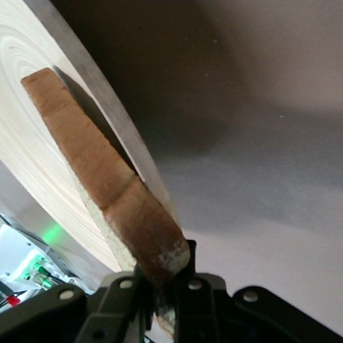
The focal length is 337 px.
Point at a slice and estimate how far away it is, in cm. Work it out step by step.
Pixel: (109, 178)
Opposite edges: (84, 188), (123, 159)
Apparent size = sqrt((123 - 84)^2 + (188 - 159)^2) = 49 px
True size: about 1.8 cm
Depth = focal length * true size / apparent size = 337 * 1.8 / 49 = 12.4 cm
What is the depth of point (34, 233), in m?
0.769
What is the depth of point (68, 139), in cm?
13.7
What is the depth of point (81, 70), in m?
0.116
